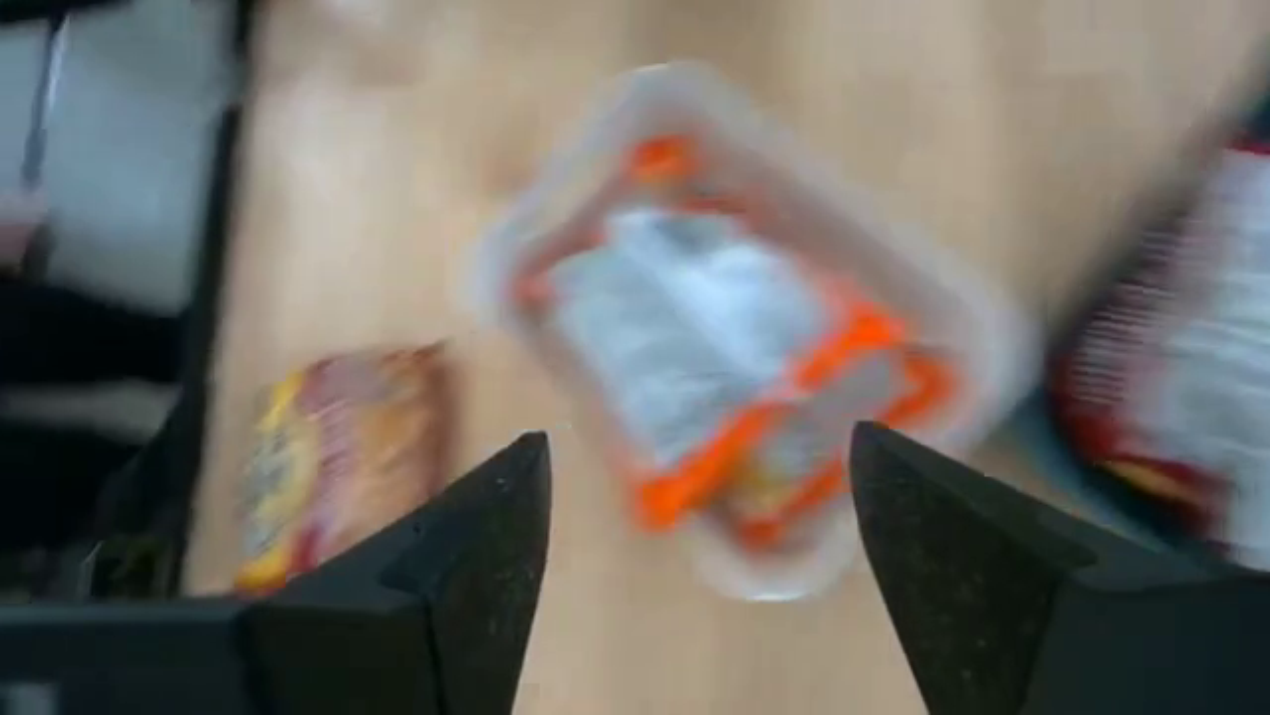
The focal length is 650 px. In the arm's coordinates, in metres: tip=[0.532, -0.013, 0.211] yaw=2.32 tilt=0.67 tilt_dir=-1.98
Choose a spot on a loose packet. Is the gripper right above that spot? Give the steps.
Loose packet: at (350, 467)
Where the gripper would land: (785, 500)
Offset right in the image ≈ -0.227 m
Offset up in the image ≈ 0.019 m
Image right, in the arm's axes = (cos(yaw), sin(yaw)) = (cos(2.32), sin(2.32)) = (-0.681, 0.732)
Image up, in the arm's axes = (-sin(yaw), cos(yaw)) = (-0.732, -0.681)
Move = offset right × image right + offset up × image up = -0.227 × (-0.681, 0.732) + 0.019 × (-0.732, -0.681) = (0.141, -0.179) m
Target = tip + move = (0.532, -0.013) + (0.141, -0.179) = (0.673, -0.192) m
Distance to move = √(0.141² + (-0.179)²) = 0.228 m
Lined up (within 0.02 m)? 0.228 ≥ 0.02, so no
